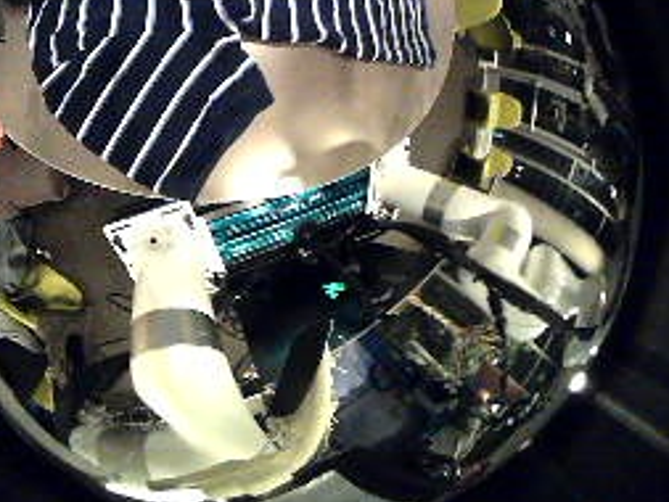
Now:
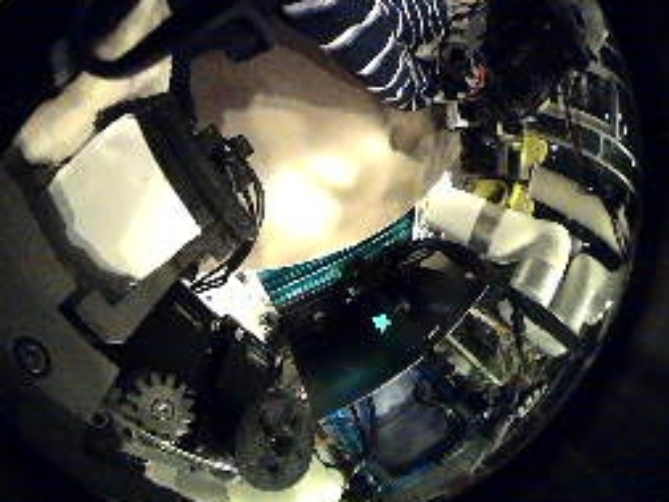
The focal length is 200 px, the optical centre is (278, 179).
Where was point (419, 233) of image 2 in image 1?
[373, 208]
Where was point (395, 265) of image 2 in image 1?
[350, 238]
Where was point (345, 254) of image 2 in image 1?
[297, 215]
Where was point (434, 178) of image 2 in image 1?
[388, 144]
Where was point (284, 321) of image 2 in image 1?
[232, 280]
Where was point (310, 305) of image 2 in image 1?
[259, 266]
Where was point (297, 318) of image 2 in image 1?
[247, 280]
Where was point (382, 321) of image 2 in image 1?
[333, 288]
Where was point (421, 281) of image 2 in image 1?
[374, 254]
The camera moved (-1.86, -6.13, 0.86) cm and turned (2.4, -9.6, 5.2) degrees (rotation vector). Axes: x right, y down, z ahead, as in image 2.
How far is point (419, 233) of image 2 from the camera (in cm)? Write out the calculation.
Match in image 1: (373, 208)
Lens distortion: too large to triangulate
Depth by eye ≈ 37.5 cm
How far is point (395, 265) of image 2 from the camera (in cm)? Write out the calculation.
Match in image 1: (350, 238)
Lens distortion: too large to triangulate
Depth by eye ≈ 38.5 cm
